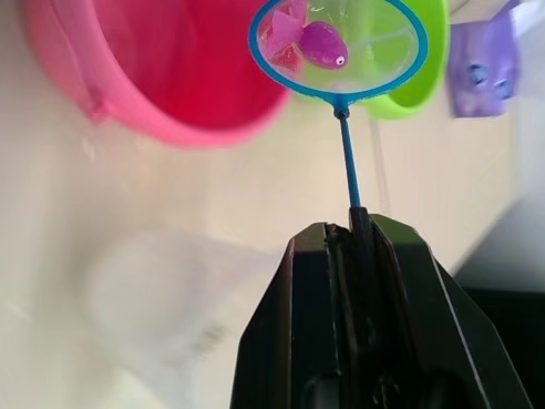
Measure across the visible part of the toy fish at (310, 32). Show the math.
Real size ≈ 3.1 cm
Endpoints: (271, 26), (340, 37)
Size in the image = √((340 − 271)² + (37 − 26)²) = 70 px
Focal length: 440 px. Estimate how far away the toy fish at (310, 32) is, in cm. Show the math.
Distance = focal length × real size / size in the image = 440 × 3.1 / 70 = 19.5 cm
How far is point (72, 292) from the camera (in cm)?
22.3
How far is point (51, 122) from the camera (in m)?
0.204
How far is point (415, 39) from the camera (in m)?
0.186
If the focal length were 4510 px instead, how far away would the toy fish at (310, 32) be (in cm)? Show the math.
Distance = focal length × real size / size in the image = 4510 × 3.1 / 70 = 199.7 cm
